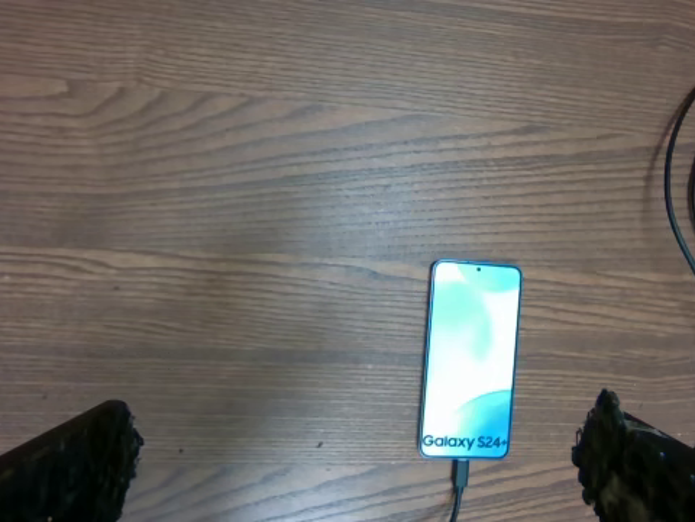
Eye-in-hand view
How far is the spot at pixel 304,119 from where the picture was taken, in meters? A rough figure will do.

It's roughly 0.37 m from the lens.

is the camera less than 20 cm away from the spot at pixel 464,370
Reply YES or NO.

NO

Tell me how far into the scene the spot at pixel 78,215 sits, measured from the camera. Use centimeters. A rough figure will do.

Depth: 35 cm.

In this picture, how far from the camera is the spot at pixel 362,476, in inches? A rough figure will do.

15 in or so.

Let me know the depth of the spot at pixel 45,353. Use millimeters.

Somewhere near 349 mm.

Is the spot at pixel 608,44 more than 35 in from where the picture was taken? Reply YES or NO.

NO

